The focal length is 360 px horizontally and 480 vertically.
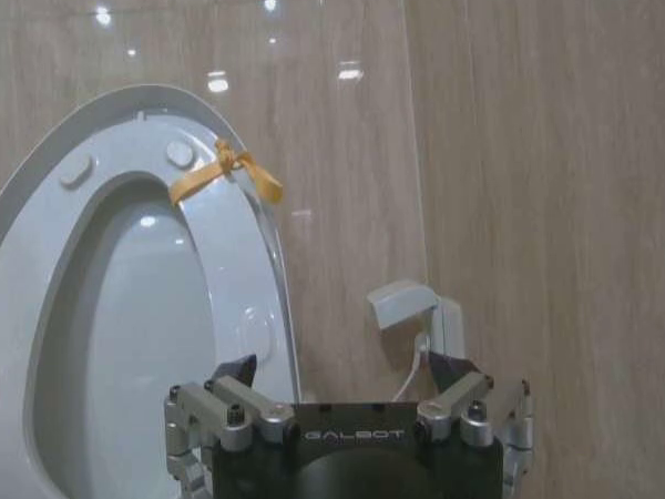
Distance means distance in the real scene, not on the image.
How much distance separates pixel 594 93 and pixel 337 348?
1.560ft

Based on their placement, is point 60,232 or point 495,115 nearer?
point 60,232

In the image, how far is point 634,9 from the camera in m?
0.290

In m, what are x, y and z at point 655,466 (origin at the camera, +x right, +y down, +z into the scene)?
(0.270, 0.136, 0.301)

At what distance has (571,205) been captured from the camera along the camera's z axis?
372mm

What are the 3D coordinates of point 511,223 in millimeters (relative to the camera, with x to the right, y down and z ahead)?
(238, -26, 481)

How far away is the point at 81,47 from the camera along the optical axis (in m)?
0.696

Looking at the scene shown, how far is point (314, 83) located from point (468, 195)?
1.106 ft

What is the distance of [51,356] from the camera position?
1.296 feet

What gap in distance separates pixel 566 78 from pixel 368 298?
0.396 metres

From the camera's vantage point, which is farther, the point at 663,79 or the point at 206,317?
the point at 206,317

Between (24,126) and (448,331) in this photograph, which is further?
(24,126)

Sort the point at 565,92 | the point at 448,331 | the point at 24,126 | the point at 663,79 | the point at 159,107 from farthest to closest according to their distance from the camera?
the point at 24,126 > the point at 448,331 > the point at 159,107 > the point at 565,92 > the point at 663,79

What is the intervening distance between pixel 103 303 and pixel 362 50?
1.859 ft

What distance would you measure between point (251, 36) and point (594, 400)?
2.311ft

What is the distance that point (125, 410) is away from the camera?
0.420 metres

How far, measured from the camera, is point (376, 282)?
26.96 inches

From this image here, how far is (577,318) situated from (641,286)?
0.080m

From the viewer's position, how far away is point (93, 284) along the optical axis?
1.438ft

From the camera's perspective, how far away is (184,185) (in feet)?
1.422

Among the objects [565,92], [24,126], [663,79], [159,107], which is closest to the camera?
[663,79]

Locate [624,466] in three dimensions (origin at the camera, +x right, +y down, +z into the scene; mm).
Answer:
(271, 151, 332)

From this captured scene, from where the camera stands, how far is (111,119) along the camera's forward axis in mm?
498
